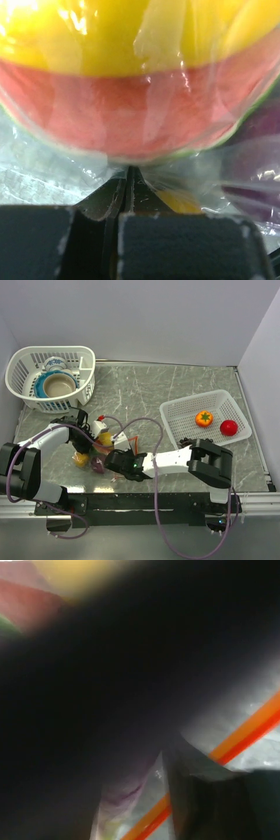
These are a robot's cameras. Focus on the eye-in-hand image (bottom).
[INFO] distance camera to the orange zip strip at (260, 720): 16.3 centimeters
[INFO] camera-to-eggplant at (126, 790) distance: 16.2 centimeters
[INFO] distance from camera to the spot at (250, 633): 15.6 centimeters
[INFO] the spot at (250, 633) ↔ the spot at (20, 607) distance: 15.6 centimeters
